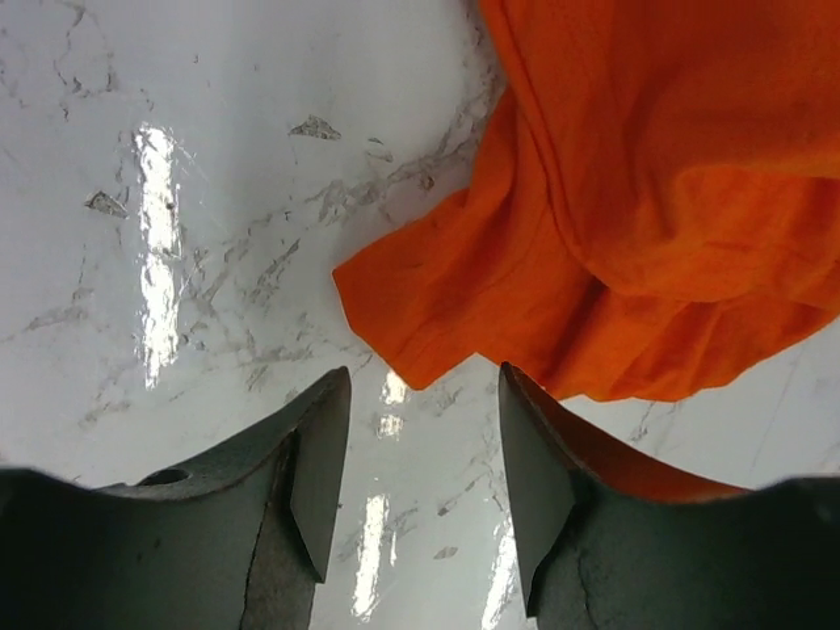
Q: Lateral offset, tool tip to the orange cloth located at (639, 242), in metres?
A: 0.068 metres right
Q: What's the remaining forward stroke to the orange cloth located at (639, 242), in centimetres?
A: about 3.9 centimetres
